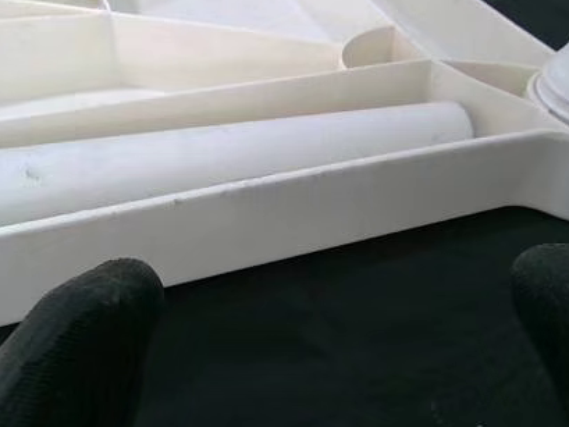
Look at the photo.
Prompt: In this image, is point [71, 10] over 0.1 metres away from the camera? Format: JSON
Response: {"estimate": true}

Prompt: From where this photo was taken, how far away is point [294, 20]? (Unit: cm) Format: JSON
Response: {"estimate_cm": 30.6}

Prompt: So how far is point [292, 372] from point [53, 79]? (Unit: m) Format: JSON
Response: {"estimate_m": 0.155}

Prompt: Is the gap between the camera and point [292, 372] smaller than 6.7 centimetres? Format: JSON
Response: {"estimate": false}

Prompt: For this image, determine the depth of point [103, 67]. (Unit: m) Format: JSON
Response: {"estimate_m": 0.240}

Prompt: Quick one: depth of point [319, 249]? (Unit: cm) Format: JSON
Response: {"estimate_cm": 18.6}

